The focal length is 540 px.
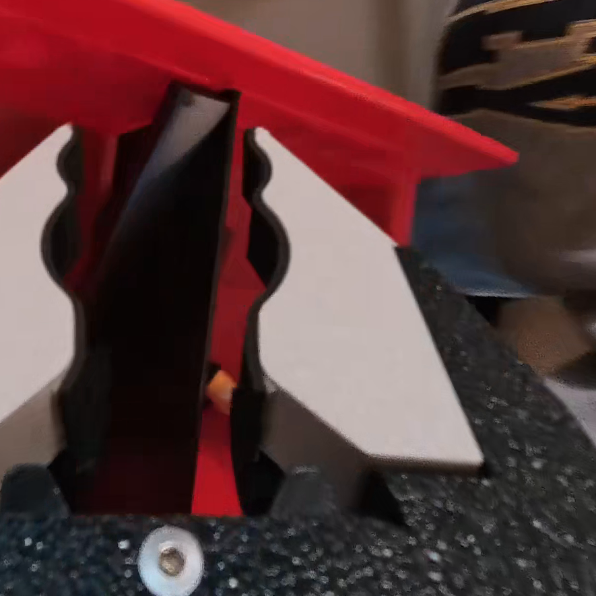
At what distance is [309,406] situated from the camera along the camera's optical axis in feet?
0.242

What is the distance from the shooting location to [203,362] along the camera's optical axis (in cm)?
15.9

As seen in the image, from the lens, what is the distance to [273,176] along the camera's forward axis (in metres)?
0.110

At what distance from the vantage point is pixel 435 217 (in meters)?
0.476

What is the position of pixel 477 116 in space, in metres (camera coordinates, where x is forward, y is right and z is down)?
(0.401, 0.120, -0.131)

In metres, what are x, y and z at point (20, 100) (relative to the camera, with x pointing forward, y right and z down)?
(0.168, -0.098, -0.070)

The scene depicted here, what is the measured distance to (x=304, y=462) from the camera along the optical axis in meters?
0.078

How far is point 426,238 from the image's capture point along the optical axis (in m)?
0.491

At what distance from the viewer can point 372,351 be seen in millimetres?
82

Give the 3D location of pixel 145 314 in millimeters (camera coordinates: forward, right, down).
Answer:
(165, -48, 4)

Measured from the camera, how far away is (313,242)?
3.83 inches

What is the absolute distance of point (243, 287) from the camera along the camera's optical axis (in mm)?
279
